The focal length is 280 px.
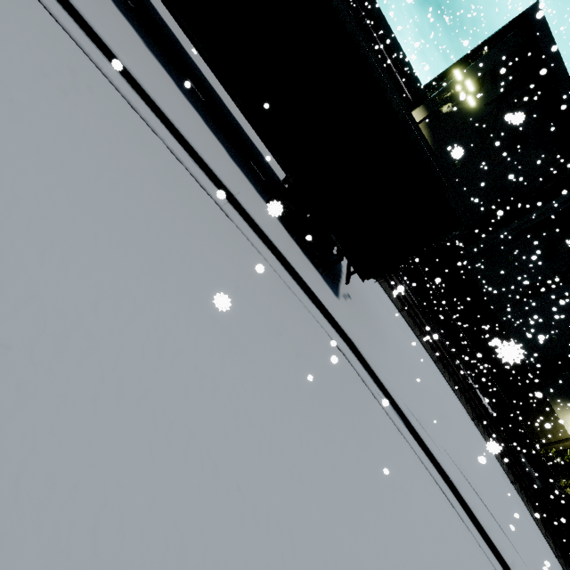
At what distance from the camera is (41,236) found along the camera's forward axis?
2.74 m

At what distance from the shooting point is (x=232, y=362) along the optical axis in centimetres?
387

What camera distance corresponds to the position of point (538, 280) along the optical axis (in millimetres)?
26000

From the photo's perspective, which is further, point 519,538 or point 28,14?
point 519,538

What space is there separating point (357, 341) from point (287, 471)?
4.29 metres

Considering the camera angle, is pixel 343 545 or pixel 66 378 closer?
pixel 66 378

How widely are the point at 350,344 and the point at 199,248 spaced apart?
4.57 m

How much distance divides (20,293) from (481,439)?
804 inches

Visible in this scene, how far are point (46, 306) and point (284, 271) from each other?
464 cm

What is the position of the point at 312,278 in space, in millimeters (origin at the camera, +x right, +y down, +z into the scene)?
(689, -169, 7230)

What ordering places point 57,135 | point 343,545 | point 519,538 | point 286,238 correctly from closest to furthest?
point 57,135 < point 343,545 < point 286,238 < point 519,538

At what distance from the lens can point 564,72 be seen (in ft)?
62.1

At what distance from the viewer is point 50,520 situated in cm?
187

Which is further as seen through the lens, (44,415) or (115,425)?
(115,425)

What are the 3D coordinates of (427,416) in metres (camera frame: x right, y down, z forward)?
(4.49, 4.15, 9.01)

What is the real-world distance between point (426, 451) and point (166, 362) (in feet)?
25.6

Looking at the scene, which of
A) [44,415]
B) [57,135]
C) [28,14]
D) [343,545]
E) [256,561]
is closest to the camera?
[44,415]

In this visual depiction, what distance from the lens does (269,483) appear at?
337 cm

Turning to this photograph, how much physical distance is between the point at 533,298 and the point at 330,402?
3043 cm

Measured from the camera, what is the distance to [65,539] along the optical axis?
1.88 m

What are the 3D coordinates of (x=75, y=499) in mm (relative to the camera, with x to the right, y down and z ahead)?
(-1480, 1512, 2012)

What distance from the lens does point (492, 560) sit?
7.66 meters

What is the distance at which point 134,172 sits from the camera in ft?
14.1
